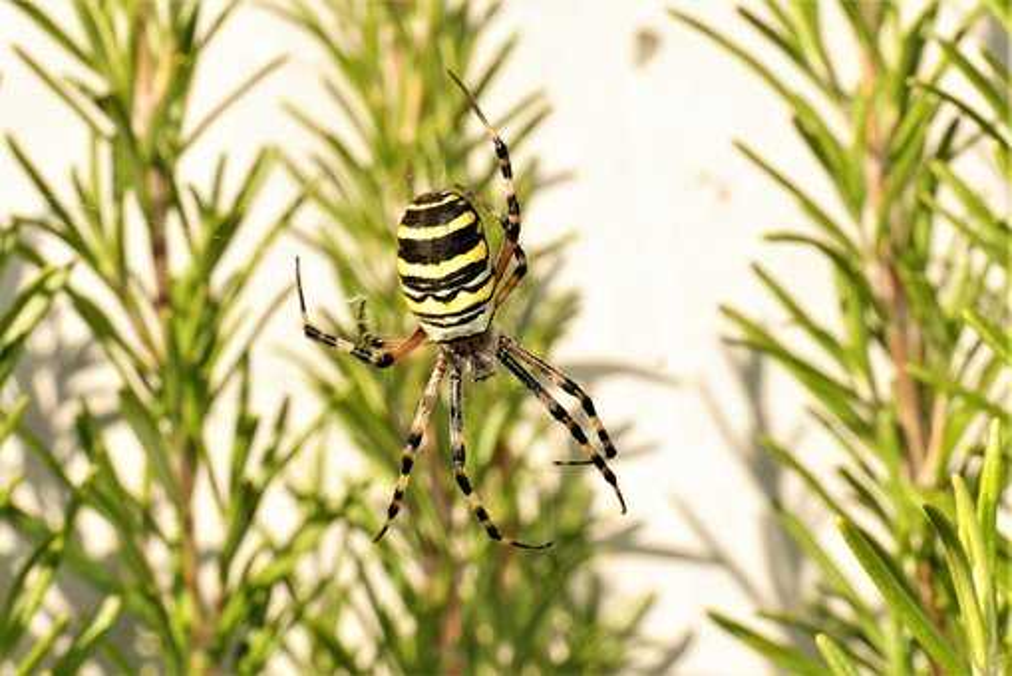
Operator: Let me check the distance from the wasp spider at <464, 327> to point <865, 173>. Use millimeters.
Robot: around 46 mm
Operator: Distance between point <118, 50> and point <378, 102> please
Use millimeters.
Robot: around 45 mm
Operator: distance from camera to the wasp spider at <464, 327>? Use millimeters.
Robot: around 166 mm
Operator: What distance separates point <118, 50> from the camera? Use millimeters.
Robot: around 183 mm
